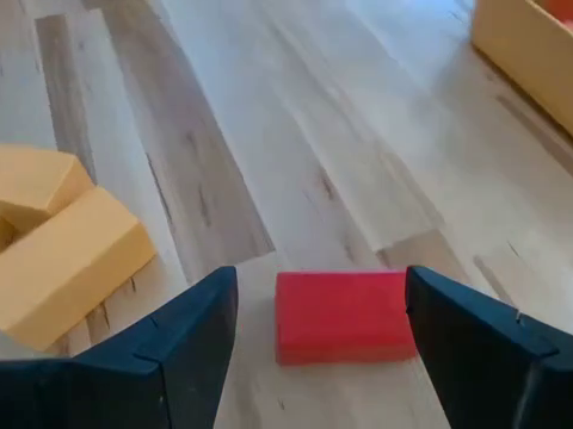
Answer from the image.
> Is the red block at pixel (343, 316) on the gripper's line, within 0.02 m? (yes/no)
no
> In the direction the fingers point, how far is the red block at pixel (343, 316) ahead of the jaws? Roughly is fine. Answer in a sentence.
Measured along the approach axis, the fingertips are short of the red block at pixel (343, 316) by 1 in.
